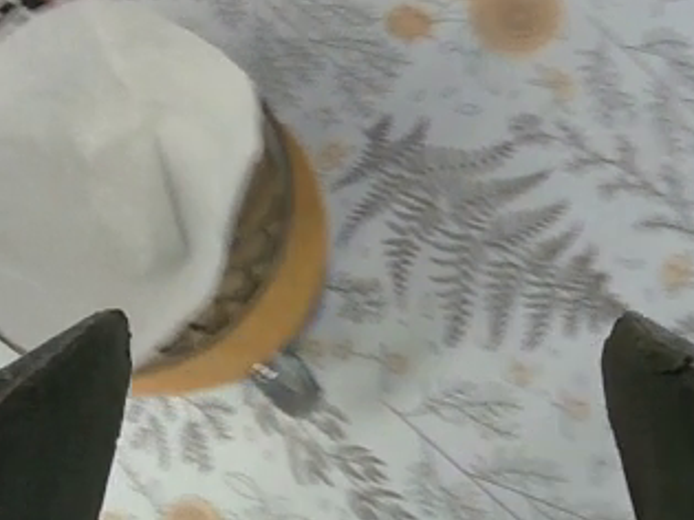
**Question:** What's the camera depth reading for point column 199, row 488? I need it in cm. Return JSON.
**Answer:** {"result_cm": 41.4}

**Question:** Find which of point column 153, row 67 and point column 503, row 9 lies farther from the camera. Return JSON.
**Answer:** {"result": "point column 503, row 9"}

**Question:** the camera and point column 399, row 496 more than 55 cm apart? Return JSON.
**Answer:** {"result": false}

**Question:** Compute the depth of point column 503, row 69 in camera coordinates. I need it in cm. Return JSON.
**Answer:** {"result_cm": 43.5}

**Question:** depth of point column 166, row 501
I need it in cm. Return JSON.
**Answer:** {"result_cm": 41.4}

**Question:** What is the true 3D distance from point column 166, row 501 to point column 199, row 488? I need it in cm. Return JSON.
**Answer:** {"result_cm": 1.7}

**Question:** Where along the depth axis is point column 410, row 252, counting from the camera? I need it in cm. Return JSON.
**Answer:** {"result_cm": 42.4}

